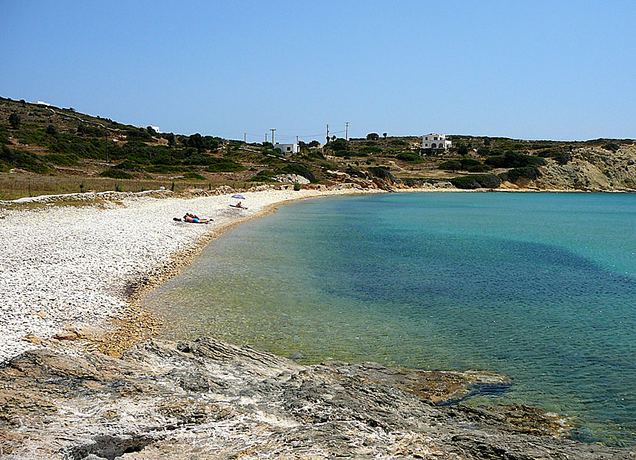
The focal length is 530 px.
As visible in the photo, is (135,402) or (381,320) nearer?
(135,402)

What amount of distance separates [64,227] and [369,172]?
6025 centimetres

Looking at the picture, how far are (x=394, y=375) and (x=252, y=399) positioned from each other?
240cm

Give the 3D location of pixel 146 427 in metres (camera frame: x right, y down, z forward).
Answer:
(-1.58, 1.82, 4.88)

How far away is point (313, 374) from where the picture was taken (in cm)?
691

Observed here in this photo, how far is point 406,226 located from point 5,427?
2622 centimetres

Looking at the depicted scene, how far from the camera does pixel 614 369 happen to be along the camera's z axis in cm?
805

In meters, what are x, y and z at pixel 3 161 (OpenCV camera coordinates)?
(-23.36, -5.09, 39.28)

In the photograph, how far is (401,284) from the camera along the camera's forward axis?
13.9 meters

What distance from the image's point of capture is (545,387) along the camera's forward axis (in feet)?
23.7

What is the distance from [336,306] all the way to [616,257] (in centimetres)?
1430

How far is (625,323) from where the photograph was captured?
1066 cm

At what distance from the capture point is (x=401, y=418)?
18.5 ft

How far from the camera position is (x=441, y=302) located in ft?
39.5

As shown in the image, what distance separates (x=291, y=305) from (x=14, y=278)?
17.6 ft

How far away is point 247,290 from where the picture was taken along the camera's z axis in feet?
41.1

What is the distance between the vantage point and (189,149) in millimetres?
70438

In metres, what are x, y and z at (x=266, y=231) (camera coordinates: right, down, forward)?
(-2.40, 0.05, 24.52)

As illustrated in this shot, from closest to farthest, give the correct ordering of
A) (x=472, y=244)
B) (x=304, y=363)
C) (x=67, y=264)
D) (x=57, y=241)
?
(x=304, y=363) → (x=67, y=264) → (x=57, y=241) → (x=472, y=244)

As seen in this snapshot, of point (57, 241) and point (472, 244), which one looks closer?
point (57, 241)

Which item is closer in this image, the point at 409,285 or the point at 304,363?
the point at 304,363

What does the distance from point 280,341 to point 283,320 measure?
1.25m

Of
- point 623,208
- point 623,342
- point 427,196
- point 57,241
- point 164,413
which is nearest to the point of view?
point 164,413
